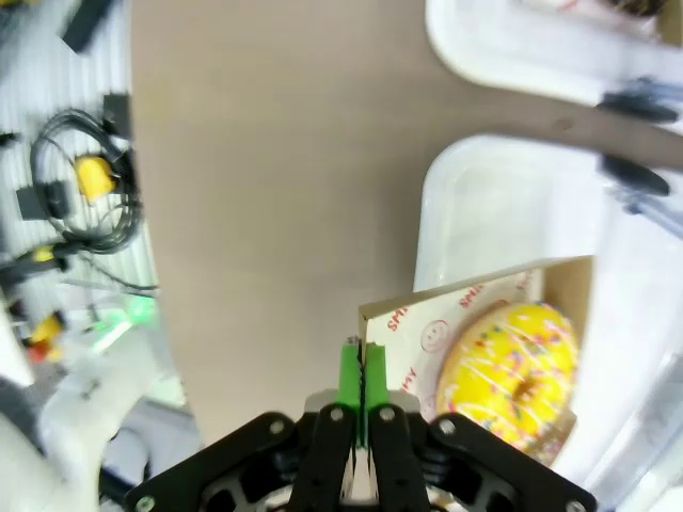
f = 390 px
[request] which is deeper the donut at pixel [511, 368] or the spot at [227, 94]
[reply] The spot at [227, 94]
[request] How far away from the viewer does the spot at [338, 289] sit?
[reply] About 33.9 cm
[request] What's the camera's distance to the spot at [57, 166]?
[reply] About 47.5 cm
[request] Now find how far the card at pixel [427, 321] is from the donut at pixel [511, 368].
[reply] About 5.0 cm
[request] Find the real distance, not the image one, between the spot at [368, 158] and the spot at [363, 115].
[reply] About 3.3 cm
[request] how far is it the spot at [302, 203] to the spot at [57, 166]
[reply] About 46.4 cm
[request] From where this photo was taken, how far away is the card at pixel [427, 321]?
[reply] About 17.4 cm
